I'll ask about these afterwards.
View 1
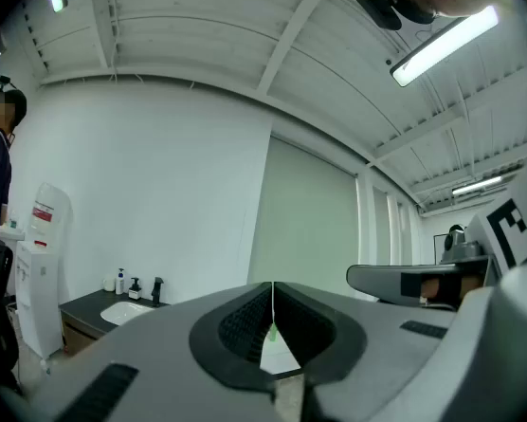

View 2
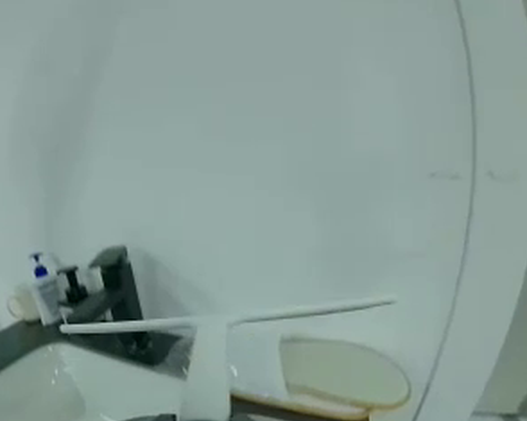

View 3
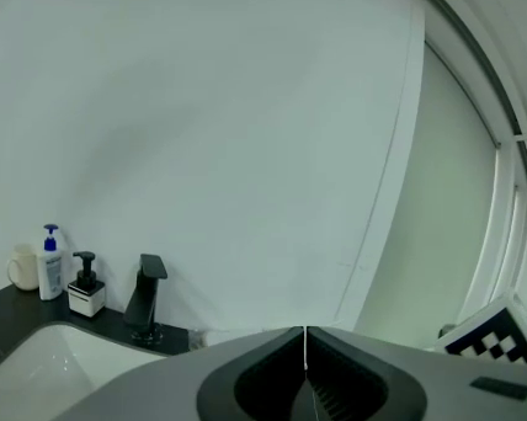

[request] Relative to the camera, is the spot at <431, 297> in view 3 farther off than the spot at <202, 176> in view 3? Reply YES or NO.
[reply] YES.
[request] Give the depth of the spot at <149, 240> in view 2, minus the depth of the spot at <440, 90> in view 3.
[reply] -0.3 m.
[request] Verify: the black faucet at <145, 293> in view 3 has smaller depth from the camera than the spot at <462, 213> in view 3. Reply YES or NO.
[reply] YES.
